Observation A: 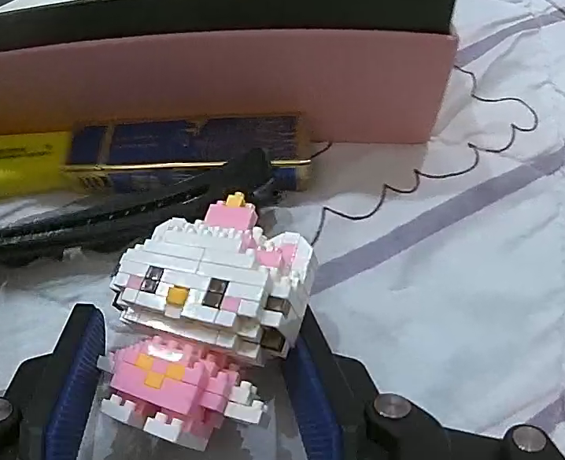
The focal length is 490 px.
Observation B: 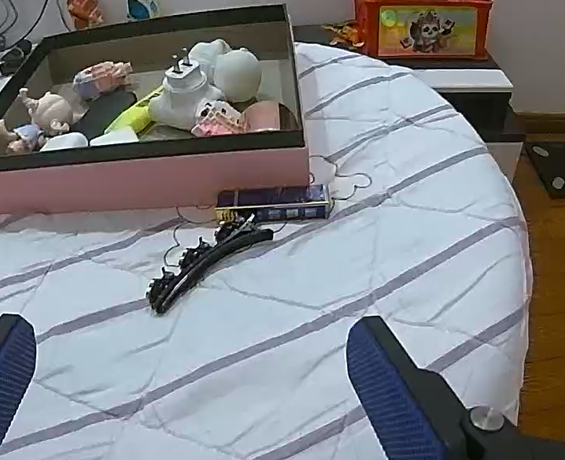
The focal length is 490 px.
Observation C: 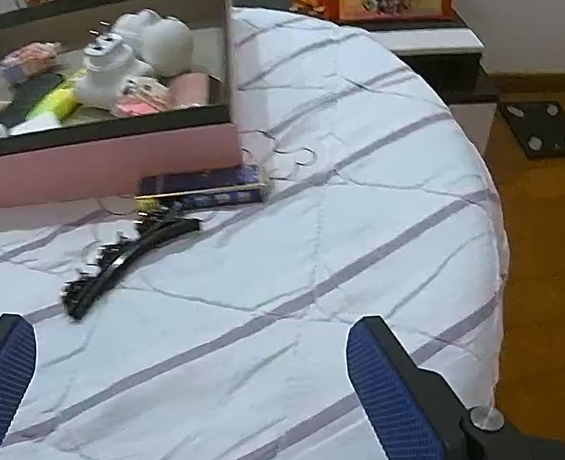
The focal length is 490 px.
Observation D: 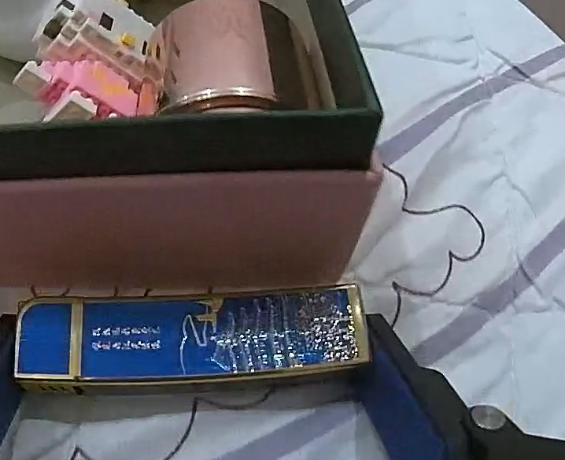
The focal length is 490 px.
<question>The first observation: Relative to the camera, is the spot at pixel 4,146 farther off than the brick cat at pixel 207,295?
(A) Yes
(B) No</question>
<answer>A</answer>
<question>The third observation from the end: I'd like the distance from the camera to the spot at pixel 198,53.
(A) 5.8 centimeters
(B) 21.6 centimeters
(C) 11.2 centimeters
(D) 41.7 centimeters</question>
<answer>D</answer>
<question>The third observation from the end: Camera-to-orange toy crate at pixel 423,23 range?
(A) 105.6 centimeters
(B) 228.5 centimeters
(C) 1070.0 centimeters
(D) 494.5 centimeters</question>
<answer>A</answer>
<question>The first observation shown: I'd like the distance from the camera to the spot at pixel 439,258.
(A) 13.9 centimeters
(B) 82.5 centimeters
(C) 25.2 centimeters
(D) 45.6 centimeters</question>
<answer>A</answer>
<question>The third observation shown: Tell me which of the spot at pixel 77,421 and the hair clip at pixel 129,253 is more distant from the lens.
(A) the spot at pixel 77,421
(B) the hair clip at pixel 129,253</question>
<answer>B</answer>
